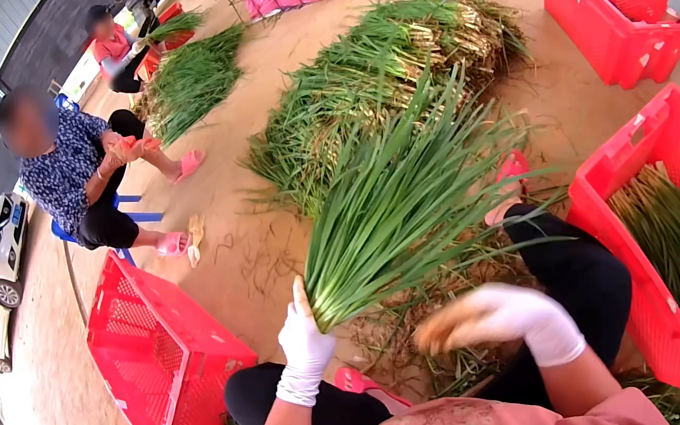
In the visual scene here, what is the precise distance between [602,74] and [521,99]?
34.1 centimetres

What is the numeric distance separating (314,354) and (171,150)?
4.687 feet

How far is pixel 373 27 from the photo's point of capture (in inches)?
34.81

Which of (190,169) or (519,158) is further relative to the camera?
(190,169)

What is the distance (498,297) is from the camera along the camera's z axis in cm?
28.5

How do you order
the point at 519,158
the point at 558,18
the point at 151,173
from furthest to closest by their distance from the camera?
the point at 151,173
the point at 558,18
the point at 519,158

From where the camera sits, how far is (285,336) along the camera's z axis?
1.425ft

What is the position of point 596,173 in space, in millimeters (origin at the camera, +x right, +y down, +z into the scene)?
(431, -58, 397)

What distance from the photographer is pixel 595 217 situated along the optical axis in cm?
41.8

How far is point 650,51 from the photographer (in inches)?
19.45

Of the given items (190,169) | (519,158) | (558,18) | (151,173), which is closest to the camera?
(519,158)

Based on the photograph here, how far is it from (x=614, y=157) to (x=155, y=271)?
155.4 cm

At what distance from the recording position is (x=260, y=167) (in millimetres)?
1132

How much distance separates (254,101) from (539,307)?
1.350m

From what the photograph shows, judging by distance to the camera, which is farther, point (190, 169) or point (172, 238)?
point (190, 169)

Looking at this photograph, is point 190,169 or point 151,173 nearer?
point 190,169

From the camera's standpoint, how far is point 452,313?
0.296 metres

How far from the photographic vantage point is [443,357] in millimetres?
678

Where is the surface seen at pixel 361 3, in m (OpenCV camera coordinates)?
(0.073, -1.058, 1.339)

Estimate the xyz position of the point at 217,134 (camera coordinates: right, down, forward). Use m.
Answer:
(-0.583, -0.347, 1.358)

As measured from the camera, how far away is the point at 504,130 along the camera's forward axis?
2.679 ft

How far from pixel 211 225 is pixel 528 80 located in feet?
4.152

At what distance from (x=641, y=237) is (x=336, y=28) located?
1.480m
